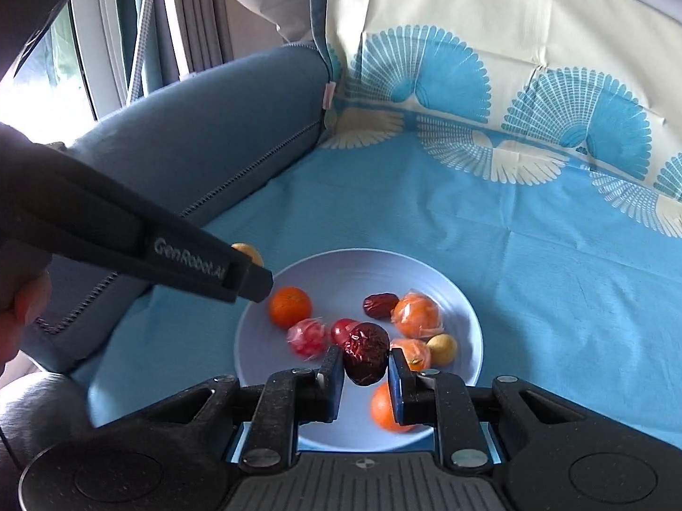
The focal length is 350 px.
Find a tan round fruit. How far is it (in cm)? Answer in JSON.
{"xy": [441, 345], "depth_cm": 26.5}
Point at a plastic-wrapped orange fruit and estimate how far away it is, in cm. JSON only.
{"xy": [415, 316], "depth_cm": 27.5}
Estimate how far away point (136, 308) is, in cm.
30.1
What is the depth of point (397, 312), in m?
0.286
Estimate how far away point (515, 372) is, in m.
0.269
